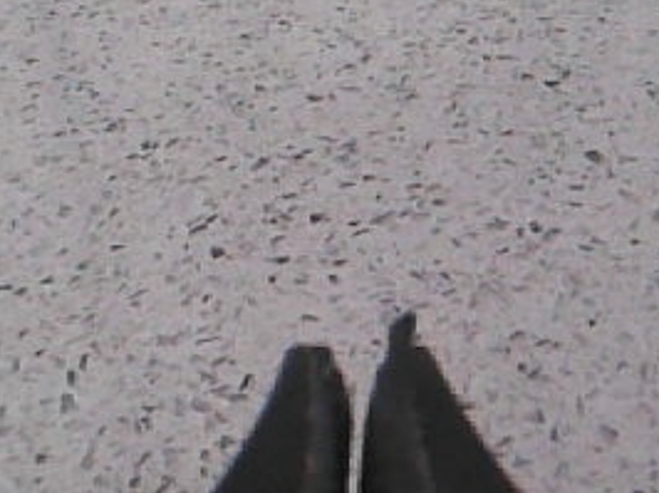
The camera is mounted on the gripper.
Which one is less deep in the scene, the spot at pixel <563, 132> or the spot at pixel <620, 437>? the spot at pixel <620, 437>
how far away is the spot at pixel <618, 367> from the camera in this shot 176 millimetres
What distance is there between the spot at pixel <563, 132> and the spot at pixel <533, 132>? 5 millimetres
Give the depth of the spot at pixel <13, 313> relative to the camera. 196 millimetres
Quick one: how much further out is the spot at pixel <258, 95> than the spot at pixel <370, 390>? 129 millimetres
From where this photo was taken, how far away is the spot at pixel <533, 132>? 216 millimetres
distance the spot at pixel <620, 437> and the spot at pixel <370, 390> 75 millimetres
